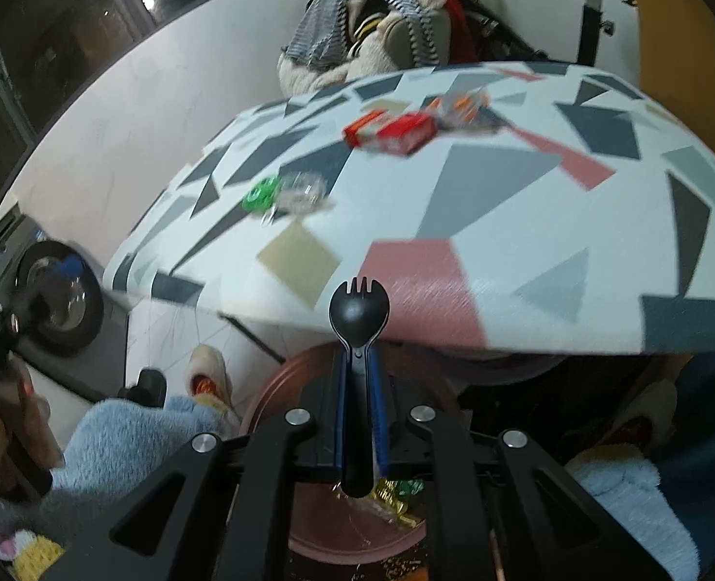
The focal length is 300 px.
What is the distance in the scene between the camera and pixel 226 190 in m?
0.372

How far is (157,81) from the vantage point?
29.47 inches

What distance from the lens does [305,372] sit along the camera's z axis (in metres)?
0.364

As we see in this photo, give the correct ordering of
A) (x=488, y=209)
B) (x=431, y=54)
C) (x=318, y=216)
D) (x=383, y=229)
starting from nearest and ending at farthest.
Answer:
(x=488, y=209)
(x=383, y=229)
(x=318, y=216)
(x=431, y=54)

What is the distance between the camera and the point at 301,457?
68 millimetres

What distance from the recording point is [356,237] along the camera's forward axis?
218mm

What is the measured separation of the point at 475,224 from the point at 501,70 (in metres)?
0.432

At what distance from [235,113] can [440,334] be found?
126.4 cm

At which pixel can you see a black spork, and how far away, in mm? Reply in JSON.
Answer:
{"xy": [359, 314], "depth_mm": 136}

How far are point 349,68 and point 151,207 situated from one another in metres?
0.672

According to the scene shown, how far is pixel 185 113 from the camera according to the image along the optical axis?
0.900 meters

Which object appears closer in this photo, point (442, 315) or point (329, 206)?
point (442, 315)

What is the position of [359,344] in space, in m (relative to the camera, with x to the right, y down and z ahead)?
(0.001, 0.024, 0.131)

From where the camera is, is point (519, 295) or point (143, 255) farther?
point (143, 255)

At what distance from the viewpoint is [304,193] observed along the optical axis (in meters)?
0.248

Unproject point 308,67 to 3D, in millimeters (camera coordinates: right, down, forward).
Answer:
(-170, -774, 816)

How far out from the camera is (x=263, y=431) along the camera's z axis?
2.88 inches

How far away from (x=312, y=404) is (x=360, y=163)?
25.6 centimetres
